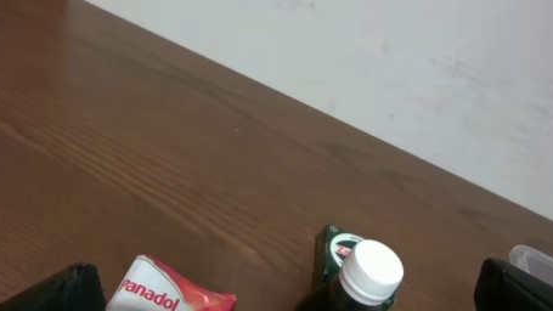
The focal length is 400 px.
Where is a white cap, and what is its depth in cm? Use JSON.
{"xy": [372, 270], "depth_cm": 20.4}
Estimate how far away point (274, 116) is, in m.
0.560
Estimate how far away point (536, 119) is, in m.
0.539
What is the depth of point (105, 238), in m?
0.296
